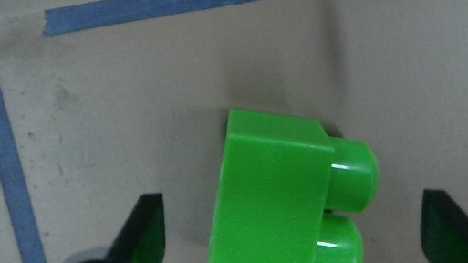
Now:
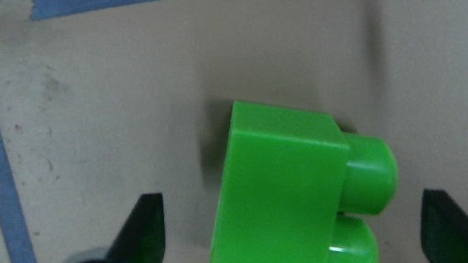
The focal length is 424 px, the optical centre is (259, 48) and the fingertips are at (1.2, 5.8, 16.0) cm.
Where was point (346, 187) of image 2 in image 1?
[331, 186]
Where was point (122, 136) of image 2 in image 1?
[127, 142]
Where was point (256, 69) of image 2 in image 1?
[250, 80]
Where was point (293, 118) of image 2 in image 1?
[284, 124]
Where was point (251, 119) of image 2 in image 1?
[245, 125]
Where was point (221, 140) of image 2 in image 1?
[218, 144]
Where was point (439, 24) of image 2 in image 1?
[416, 37]
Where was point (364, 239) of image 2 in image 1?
[350, 235]
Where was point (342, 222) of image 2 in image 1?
[329, 219]
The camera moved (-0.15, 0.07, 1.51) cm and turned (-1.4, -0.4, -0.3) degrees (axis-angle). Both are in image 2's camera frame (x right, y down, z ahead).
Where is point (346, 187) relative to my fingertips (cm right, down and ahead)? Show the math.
In image 1: (331, 186)
Lens distortion: small
Without the rotation = (331, 186) rotated by (1.4, 0.4, 0.3) degrees = (333, 175)
Disparity in x = 333 - 346 = -13 px
Pixels from centre = 333 - 259 = 74 px
Depth = (focal length * move right - pixels from centre * move ahead) / disparity = (424 * (-0.15) - 74 * 1.51) / (-13) = (-63.6 - 111.74) / (-13) = -175.34 / (-13) = 13.5 cm
Right of the camera = (x - centre x) * depth / focal length = (346 - 259) * 13.5 / 424 = 2.8 cm
Down from the camera = (y - centre y) * depth / focal length = (187 - 48) * 13.5 / 424 = 4.4 cm
Offset = (right, down, depth) - fingertips = (2.8, 4.4, 13.5) - (1.2, 5.8, 16.0) = (1.6, -1.4, -2.5) cm
Is that point where the fingertips would close? maybe
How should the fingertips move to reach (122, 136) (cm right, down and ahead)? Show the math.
In image 1: (127, 142)
Lens distortion: small
Without the rotation = (127, 142) rotated by (1.4, 0.4, 0.3) degrees = (130, 130)
Disparity in x = 130 - 122 = 8 px, too small to triangulate
Estimated depth: about 16.2 cm
Right of the camera = (x - centre x) * depth / focal length = (122 - 259) * 16.2 / 424 = -5.2 cm
Down from the camera = (y - centre y) * depth / focal length = (136 - 48) * 16.2 / 424 = 3.4 cm
Offset = (right, down, depth) - fingertips = (-5.2, 3.4, 16.2) - (1.2, 5.8, 16.0) = (-6.4, -2.4, 0.2) cm
Is that point where the fingertips would close? no
